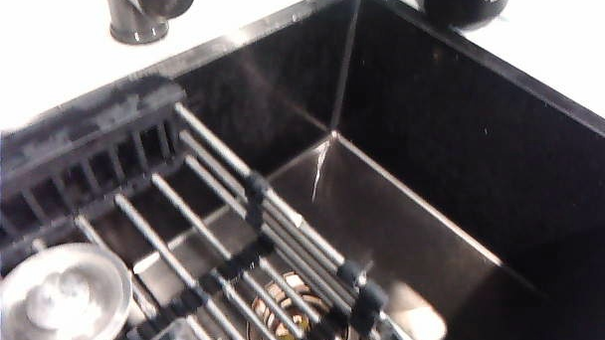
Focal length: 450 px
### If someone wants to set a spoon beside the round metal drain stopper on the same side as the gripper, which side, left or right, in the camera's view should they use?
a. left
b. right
b. right

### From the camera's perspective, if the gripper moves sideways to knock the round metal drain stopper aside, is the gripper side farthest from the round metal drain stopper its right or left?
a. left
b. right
b. right

